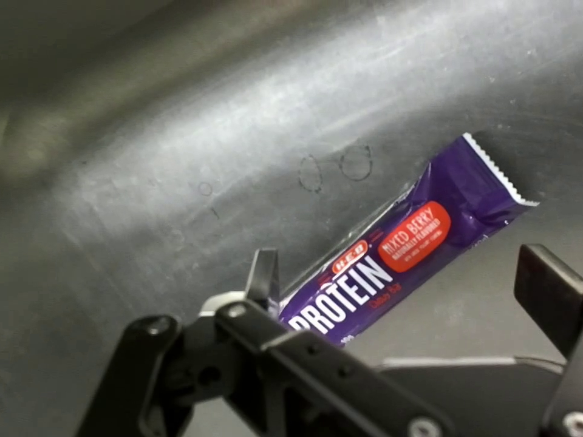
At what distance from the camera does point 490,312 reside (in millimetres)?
223

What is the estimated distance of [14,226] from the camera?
8.41 inches

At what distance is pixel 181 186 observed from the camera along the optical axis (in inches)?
9.08

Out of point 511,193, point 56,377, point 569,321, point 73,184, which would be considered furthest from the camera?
point 73,184

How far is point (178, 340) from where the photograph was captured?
4.22 inches

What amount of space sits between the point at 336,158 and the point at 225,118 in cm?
5.6

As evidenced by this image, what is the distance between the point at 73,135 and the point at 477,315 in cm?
22.2

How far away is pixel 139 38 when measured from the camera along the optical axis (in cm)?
18.8

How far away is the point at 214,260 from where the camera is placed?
243mm

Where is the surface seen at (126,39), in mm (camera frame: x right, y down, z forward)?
(-68, -74, 186)

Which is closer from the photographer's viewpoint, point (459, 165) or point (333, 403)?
point (333, 403)

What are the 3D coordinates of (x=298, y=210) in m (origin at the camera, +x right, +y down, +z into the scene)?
(0.004, -0.004, 0.224)

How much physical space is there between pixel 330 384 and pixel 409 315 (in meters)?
0.164

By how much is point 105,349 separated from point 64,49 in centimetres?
14.9

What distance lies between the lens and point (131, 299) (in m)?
0.253

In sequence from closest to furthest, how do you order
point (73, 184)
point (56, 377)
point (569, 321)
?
point (569, 321) < point (56, 377) < point (73, 184)

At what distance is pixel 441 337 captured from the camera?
234mm

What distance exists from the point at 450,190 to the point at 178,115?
131 millimetres

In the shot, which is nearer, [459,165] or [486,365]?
[486,365]

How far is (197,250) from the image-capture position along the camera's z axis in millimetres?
242

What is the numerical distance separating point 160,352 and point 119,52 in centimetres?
14.2

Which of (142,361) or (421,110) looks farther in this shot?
(421,110)

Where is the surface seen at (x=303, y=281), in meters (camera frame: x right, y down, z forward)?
(0.007, 0.034, 0.238)
